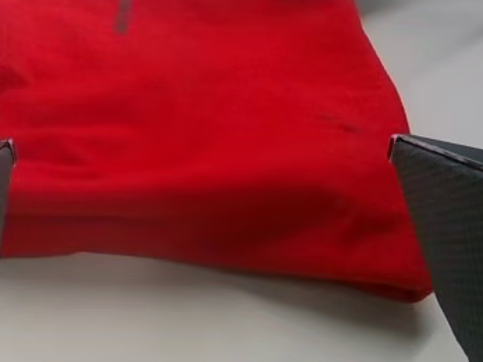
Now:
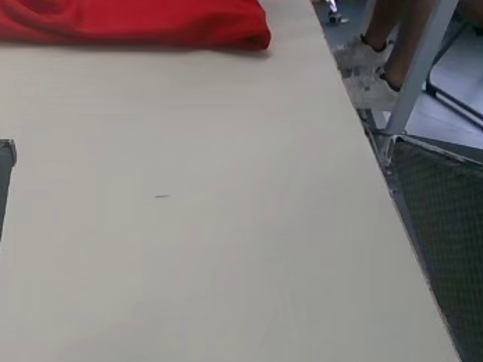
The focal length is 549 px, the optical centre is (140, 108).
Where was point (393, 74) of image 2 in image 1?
out of view
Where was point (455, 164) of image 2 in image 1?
on the gripper
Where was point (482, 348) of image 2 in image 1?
on the gripper
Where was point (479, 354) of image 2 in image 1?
on the gripper
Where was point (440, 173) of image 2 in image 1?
on the gripper
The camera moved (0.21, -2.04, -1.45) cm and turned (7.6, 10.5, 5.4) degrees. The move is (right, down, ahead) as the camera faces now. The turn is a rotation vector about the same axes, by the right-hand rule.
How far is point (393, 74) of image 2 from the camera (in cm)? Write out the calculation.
Same point in image 1: out of view, so can't triangulate
Estimated depth ≈ 136.5 cm
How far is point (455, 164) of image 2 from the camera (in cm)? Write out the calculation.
Same point in image 1: it moves with the camera, so can't triangulate
Estimated depth ≈ 8.2 cm
